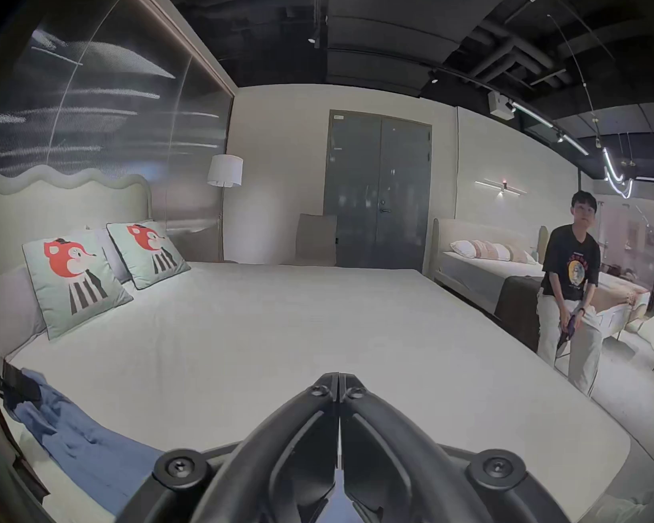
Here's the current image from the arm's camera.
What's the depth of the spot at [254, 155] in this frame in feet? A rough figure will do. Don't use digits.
Nine feet

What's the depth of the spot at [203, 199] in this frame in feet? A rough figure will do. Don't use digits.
Eight feet

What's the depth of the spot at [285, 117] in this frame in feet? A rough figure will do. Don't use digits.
Nine feet

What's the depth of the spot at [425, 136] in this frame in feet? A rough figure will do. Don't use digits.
Nine feet

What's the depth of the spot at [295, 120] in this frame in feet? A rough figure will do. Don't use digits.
Nine feet

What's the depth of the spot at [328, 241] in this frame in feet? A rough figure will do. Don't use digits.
Seven feet

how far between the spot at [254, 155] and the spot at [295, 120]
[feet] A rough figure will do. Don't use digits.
Two feet

